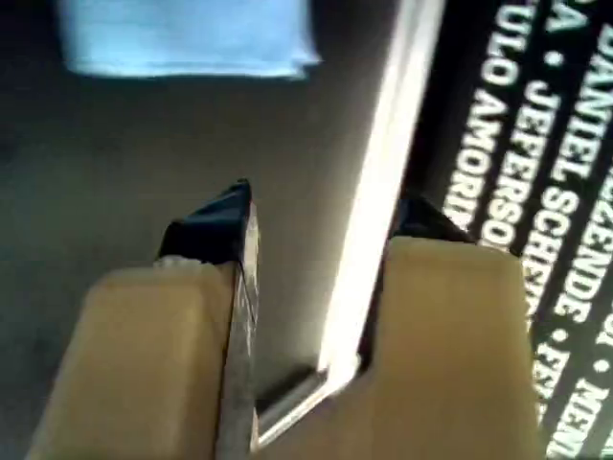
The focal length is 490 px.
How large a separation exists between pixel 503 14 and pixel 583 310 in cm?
32.4

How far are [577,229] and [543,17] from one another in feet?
0.706

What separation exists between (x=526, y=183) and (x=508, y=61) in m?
0.125

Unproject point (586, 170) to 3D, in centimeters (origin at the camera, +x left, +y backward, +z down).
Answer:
(-27.7, -49.5, -7.9)

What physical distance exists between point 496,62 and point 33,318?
1.528ft

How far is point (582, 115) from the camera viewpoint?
0.480m

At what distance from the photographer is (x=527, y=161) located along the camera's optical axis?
1.681 ft

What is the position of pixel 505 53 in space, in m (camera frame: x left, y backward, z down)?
(-0.191, -0.485, -0.193)

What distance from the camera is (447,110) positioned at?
526 millimetres

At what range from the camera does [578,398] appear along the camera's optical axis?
581 mm

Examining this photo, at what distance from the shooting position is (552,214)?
1.714 feet

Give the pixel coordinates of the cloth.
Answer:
(183, 39)

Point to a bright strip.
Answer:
(383, 192)

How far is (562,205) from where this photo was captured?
516 mm

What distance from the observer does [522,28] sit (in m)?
0.471

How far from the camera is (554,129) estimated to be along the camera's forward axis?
0.492 metres
